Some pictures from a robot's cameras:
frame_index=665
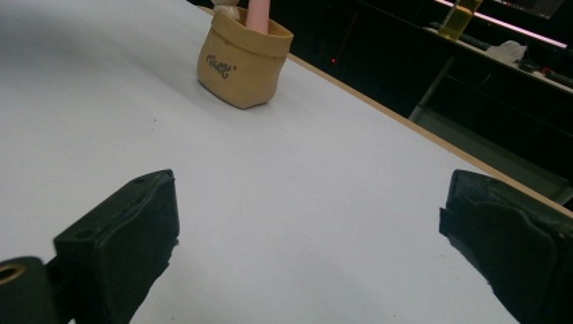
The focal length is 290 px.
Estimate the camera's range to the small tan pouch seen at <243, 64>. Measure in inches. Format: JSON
{"answer_in": 10.5}
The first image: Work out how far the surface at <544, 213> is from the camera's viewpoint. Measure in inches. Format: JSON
{"answer_in": 2.5}
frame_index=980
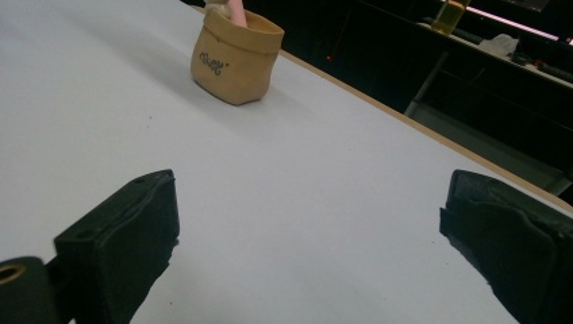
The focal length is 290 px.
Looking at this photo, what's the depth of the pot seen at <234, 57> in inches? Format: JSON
{"answer_in": 10.7}
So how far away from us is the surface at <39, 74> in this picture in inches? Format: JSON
{"answer_in": 9.4}
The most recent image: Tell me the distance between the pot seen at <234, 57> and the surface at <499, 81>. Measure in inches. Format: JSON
{"answer_in": 62.0}
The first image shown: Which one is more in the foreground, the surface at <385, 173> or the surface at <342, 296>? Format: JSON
{"answer": "surface at <342, 296>"}
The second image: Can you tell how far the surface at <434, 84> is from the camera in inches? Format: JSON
{"answer_in": 59.9}
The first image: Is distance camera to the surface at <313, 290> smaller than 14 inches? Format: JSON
{"answer": true}
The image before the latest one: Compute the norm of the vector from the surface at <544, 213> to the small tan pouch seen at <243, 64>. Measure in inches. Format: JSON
{"answer_in": 9.7}
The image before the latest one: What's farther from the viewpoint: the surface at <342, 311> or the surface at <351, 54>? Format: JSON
{"answer": "surface at <351, 54>"}
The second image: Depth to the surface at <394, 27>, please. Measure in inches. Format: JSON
{"answer_in": 41.4}
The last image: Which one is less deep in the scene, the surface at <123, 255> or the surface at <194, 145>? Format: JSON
{"answer": "surface at <123, 255>"}
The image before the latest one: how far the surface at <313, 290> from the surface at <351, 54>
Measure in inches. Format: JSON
{"answer_in": 68.7}
